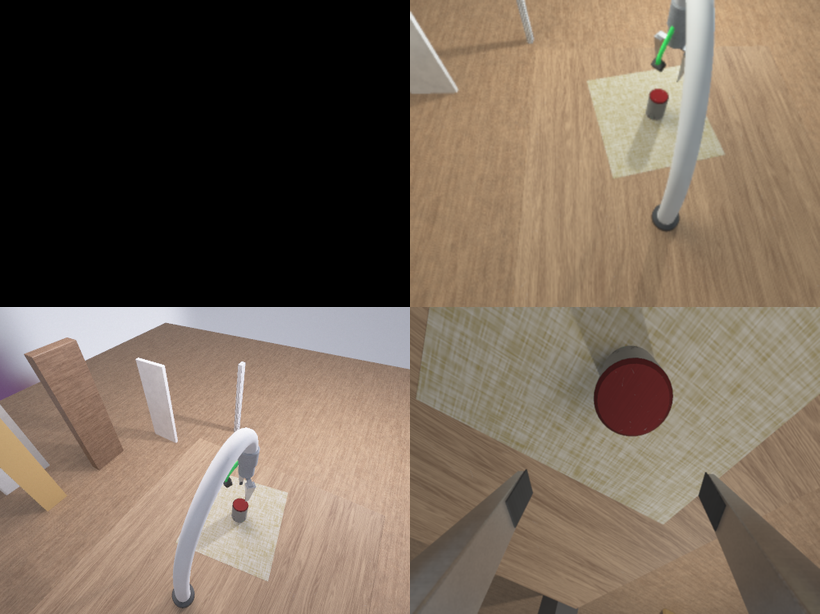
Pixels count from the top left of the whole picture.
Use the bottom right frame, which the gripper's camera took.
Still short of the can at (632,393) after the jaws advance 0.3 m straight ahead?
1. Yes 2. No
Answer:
2
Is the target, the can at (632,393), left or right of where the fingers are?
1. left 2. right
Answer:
2
